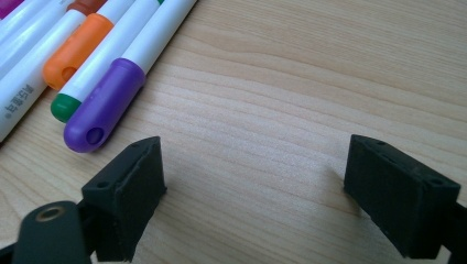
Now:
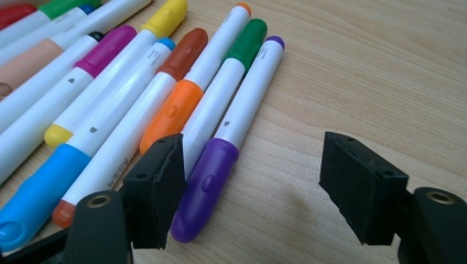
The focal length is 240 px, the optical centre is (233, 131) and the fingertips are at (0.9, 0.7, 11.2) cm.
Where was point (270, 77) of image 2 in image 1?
[186, 11]
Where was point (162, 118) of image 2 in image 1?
[67, 47]
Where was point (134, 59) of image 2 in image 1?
[46, 1]
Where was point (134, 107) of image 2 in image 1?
[41, 42]
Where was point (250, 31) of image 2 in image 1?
out of view
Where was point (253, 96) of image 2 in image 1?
[165, 25]
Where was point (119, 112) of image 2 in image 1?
[24, 48]
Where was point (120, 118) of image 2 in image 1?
[25, 52]
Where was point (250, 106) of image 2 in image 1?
[161, 34]
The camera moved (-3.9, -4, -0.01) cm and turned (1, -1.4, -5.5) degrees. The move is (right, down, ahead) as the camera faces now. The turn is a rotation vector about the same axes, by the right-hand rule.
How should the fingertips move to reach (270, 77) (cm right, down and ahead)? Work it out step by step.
Same point in image 1: (186, 11)
Lens distortion: small
With the camera's turn undone = (186, 11) rotated by (-1, 1.4, 5.5) degrees = (204, 13)
Parallax in x = 204 − 270 = -66 px
Pixels from centre = 204 − 233 = -29 px
Depth = (focal length × move right − pixels from centre × move ahead) / parallax = (240 × (-3.9) − (-29) × (-0.01)) / (-66) = (-936 − 0.29) / (-66) = -936.29 / (-66) = 14.2 cm
Right of the camera = (x − centre x) × depth / focal length = (270 − 233) × 14.2 / 240 = 2.2 cm
Down from the camera = (y − centre y) × depth / focal length = (77 − 131) × 14.2 / 240 = -3.2 cm
Offset = (right, down, depth) − fingertips = (2.2, -3.2, 14.2) − (0.9, 0.7, 11.2) = (1.3, -3.9, 3.0) cm
Would the fingertips close on that exact spot? no
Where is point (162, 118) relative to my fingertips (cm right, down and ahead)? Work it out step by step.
Same point in image 1: (67, 47)
Lens distortion: small
With the camera's turn undone = (67, 47) rotated by (-1, 1.4, 5.5) degrees = (85, 38)
Parallax in y = 38 − 118 = -80 px
Pixels from centre = 38 − 131 = -93 px
Depth = (focal length × move down − pixels from centre × move ahead) / parallax = (240 × (-4) − (-93) × (-0.01)) / (-80) = (-960 − 0.93) / (-80) = -960.93 / (-80) = 12.0 cm
Right of the camera = (x − centre x) × depth / focal length = (162 − 233) × 12.0 / 240 = -3.5 cm
Down from the camera = (y − centre y) × depth / focal length = (118 − 131) × 12.0 / 240 = -0.7 cm
Offset = (right, down, depth) − fingertips = (-3.5, -0.7, 12.0) − (0.9, 0.7, 11.2) = (-4.4, -1.4, 0.8) cm
Would the fingertips close on that exact spot? maybe
